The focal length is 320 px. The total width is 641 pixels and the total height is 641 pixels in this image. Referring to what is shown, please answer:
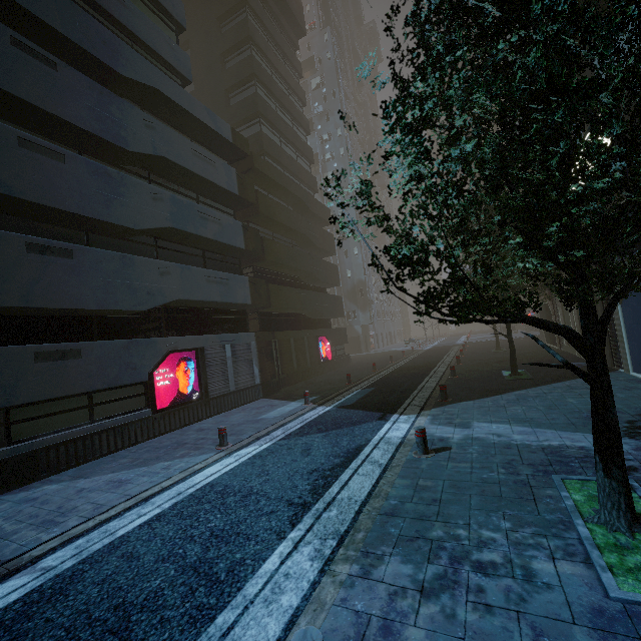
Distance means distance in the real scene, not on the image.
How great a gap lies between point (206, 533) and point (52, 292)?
827 centimetres

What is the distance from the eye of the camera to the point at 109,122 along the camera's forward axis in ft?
37.3

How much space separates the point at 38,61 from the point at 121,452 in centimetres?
1207

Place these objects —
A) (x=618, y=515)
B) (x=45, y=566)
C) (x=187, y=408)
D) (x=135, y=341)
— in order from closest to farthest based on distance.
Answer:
(x=618, y=515), (x=45, y=566), (x=135, y=341), (x=187, y=408)

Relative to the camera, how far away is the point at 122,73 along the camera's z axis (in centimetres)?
1213

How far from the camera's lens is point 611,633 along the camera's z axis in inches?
102

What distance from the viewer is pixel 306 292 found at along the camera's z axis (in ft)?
79.4

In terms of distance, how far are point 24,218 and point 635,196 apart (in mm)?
14199

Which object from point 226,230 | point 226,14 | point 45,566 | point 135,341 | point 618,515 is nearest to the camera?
point 618,515

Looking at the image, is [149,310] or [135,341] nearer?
[135,341]

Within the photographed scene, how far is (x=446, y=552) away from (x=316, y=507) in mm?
2155

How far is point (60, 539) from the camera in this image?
5227 millimetres

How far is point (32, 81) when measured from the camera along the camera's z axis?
9.40m

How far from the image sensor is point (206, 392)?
13.4 metres

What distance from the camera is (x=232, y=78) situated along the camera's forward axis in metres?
24.8

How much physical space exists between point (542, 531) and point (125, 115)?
16426mm

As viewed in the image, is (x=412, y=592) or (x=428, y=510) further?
(x=428, y=510)

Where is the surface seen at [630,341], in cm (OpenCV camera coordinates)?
(1080, 72, 1116)

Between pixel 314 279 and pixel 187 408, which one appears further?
pixel 314 279

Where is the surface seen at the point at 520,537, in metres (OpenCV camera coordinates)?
(2.39, 2.60, 3.84)

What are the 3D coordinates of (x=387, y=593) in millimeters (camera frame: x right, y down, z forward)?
(679, 2784, 3270)

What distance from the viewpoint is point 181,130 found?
16.1m

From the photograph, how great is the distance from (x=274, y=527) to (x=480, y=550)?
280 centimetres
